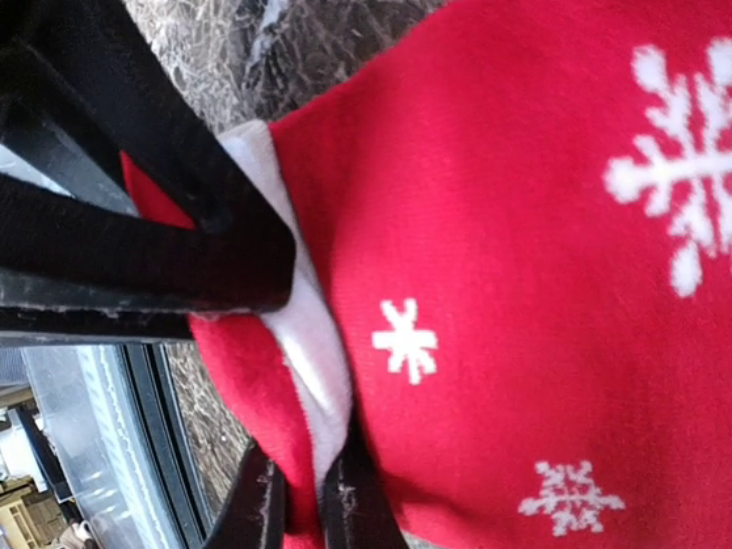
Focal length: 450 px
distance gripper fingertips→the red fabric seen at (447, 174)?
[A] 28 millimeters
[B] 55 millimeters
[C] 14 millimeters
[B] 55 millimeters
